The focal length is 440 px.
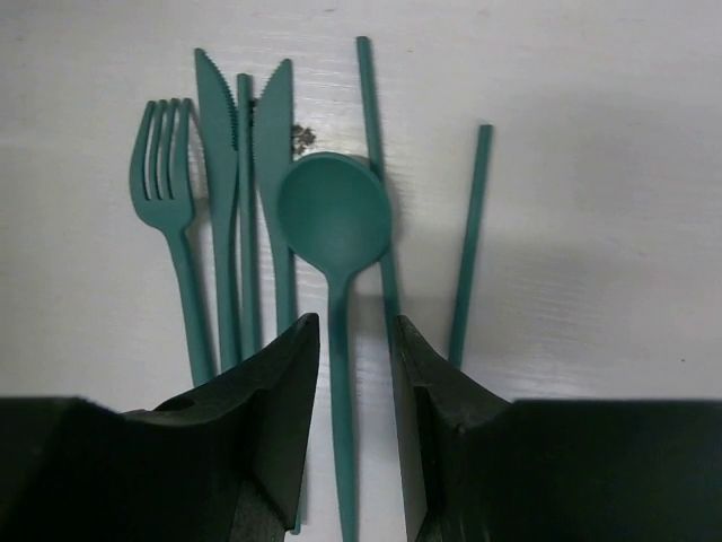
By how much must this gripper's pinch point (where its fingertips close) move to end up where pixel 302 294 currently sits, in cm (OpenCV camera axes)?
(-2.0, -0.9, 2.2)

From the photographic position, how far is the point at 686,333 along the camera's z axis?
0.156m

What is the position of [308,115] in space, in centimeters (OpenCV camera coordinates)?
(-2.2, -5.4, 15.7)

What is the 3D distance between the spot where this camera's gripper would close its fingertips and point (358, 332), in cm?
2.3

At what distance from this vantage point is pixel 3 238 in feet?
0.596

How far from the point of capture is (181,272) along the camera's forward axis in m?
0.170

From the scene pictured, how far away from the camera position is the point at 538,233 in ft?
0.510

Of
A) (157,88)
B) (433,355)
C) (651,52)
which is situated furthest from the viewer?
(157,88)

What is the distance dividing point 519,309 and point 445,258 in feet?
0.109

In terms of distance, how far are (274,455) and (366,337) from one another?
9.2 centimetres

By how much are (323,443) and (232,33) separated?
0.526ft

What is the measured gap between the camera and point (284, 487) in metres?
0.092

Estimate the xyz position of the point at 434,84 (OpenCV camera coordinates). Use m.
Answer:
(0.022, -0.062, 0.149)

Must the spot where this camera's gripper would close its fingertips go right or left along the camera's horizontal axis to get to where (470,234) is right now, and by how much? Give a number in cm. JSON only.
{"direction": "right", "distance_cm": 4.1}

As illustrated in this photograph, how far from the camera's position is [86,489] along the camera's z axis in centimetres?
3.4

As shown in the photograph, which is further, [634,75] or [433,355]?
[634,75]

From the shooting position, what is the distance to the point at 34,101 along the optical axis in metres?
0.168

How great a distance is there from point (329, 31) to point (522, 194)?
87 mm

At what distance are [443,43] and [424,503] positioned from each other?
13.8cm

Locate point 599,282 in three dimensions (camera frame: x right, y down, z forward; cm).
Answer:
(8.1, 0.5, 15.6)

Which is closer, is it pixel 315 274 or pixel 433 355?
pixel 433 355

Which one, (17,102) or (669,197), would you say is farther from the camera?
(17,102)

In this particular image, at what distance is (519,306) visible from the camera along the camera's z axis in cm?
16.2

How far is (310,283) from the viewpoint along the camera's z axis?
0.170 metres

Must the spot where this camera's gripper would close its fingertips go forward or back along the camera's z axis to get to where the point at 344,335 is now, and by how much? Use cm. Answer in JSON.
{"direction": "forward", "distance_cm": 2.0}

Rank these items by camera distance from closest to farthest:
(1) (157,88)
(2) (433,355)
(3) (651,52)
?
(2) (433,355) → (3) (651,52) → (1) (157,88)

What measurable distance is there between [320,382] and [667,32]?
0.557 ft
